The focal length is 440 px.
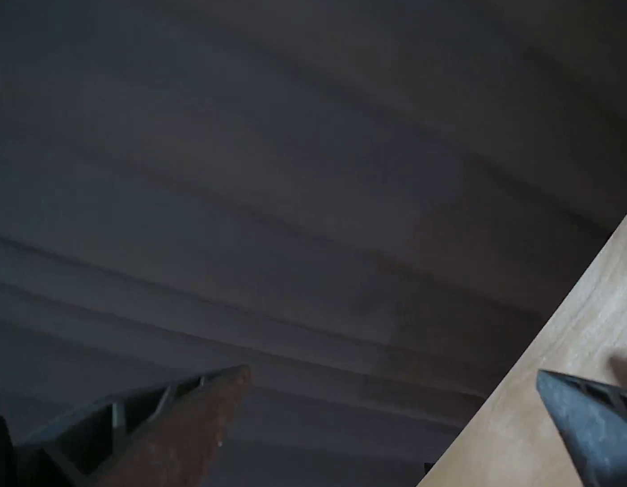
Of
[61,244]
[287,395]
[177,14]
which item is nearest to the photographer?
[177,14]

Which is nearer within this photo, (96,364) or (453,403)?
(96,364)

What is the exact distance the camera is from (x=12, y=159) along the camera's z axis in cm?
67.3

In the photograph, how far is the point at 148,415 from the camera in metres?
0.086

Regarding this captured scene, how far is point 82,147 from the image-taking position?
680 mm

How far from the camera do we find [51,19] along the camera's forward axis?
0.588 meters

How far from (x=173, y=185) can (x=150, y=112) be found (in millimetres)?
119

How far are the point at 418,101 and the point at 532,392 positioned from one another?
58.2cm

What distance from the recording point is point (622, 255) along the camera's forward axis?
0.688 ft

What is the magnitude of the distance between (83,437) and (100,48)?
676 mm

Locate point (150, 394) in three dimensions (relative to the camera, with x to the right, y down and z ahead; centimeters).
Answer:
(-3.4, 3.0, 9.0)

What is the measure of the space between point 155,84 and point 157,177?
0.474ft

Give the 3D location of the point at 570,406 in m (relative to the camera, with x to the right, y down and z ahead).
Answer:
(0.057, 0.037, 0.087)

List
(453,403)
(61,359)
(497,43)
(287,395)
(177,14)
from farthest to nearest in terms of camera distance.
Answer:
(453,403)
(287,395)
(61,359)
(497,43)
(177,14)

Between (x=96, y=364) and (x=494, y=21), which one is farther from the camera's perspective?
(x=96, y=364)

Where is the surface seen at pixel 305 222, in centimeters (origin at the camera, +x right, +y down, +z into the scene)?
(-1.8, -3.9, 79.4)

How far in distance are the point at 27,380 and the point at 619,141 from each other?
4.296 feet

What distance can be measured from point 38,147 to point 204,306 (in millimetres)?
377

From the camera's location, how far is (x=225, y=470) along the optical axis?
1070mm

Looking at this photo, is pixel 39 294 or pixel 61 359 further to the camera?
pixel 61 359

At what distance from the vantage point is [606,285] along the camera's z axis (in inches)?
8.41

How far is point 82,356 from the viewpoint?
85.2 cm

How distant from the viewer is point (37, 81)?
626 mm
